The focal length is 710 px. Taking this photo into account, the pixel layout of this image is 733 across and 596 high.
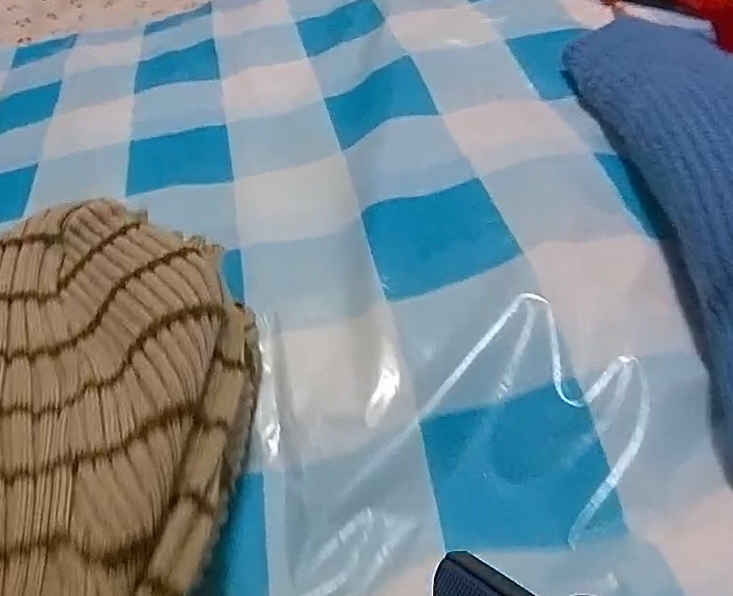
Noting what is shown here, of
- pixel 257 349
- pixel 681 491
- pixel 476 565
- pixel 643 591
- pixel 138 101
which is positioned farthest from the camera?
pixel 138 101

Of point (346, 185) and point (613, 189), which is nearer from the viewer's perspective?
point (613, 189)

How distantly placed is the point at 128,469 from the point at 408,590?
81 millimetres

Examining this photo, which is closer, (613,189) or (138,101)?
(613,189)

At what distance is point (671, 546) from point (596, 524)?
31 mm

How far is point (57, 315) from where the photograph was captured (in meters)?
0.221

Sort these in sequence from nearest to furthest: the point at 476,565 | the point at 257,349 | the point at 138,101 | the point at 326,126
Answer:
the point at 476,565
the point at 257,349
the point at 326,126
the point at 138,101

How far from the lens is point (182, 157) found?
357 mm

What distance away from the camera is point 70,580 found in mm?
134

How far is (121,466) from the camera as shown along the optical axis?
168mm

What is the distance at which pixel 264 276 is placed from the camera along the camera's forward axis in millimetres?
286

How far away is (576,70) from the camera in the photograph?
13.19 inches

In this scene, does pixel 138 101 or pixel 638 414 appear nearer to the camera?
pixel 638 414

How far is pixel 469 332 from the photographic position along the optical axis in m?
0.240

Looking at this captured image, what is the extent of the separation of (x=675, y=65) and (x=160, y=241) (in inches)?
9.18

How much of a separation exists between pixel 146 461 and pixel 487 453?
0.101m

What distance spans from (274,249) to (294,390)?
0.077m

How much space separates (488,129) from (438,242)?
80 mm

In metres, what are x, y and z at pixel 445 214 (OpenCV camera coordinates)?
(0.033, -0.034, 0.286)

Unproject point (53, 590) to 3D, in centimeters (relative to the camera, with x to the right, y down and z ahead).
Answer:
(-6.6, 6.3, 13.2)

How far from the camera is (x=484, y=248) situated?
0.267 metres

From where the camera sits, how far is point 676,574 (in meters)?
0.150

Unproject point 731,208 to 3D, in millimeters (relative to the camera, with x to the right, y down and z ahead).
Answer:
(121, -32, 211)
